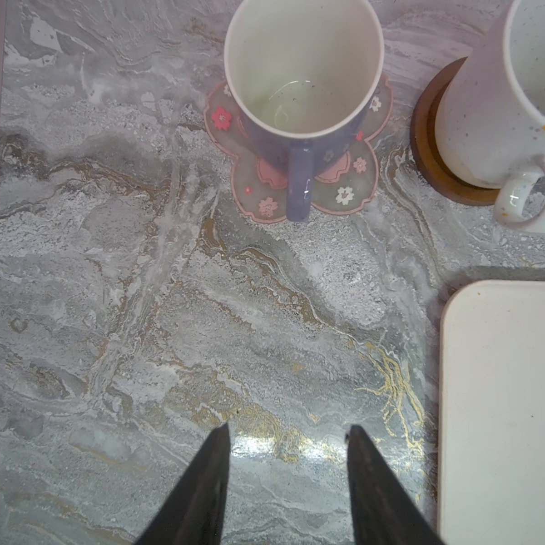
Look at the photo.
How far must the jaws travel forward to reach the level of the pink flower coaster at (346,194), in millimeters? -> 185 millimeters
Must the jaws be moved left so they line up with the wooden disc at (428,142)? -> no
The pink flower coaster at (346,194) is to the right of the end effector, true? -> yes
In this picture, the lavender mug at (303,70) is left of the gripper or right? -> right
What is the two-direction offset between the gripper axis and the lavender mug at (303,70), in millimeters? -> right by 15 millimeters / up by 109 millimeters
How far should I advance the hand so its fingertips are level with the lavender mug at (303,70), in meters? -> 0.219 meters
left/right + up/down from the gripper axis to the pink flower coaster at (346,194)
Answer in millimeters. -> right by 50 millimeters / up by 25 millimeters
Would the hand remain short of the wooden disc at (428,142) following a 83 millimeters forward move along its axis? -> yes
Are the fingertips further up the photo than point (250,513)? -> yes
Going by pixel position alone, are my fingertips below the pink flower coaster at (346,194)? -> yes
